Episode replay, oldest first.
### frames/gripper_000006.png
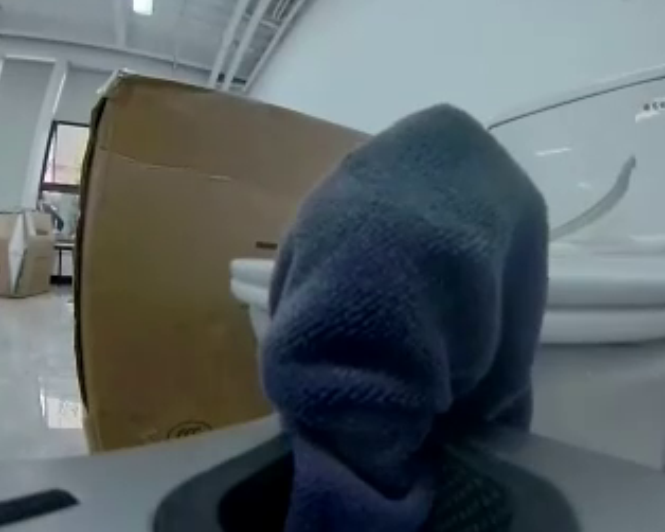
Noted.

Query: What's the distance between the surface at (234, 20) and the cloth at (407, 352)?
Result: 335.7 cm.
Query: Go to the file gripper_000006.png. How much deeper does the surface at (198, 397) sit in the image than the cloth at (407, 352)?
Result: 35.0 cm.
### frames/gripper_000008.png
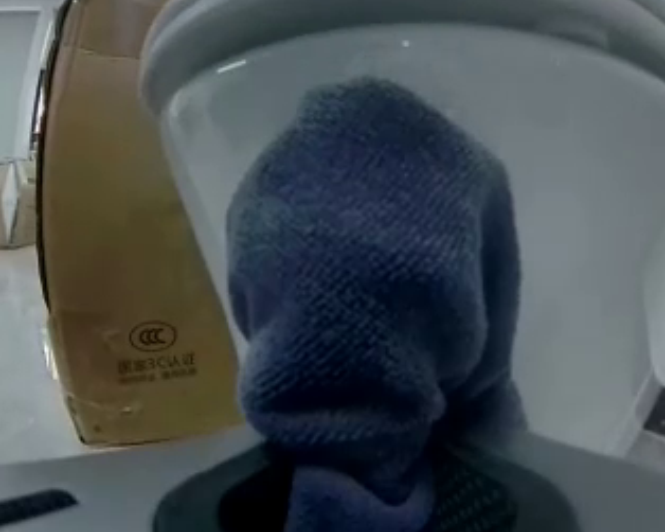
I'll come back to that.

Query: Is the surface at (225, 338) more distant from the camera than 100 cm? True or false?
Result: False.
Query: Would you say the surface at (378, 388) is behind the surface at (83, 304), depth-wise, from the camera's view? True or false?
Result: False.
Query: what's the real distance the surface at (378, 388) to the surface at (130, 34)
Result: 49.3 cm.
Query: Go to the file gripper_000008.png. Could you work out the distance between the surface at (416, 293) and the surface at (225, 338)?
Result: 44.1 cm.
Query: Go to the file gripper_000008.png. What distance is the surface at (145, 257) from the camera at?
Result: 39.6 cm.
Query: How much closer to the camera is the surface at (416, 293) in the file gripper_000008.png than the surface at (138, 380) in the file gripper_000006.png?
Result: 31.3 cm.
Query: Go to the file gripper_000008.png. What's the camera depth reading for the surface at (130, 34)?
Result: 32.6 cm.
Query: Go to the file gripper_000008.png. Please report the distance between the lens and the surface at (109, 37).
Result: 31.5 cm.
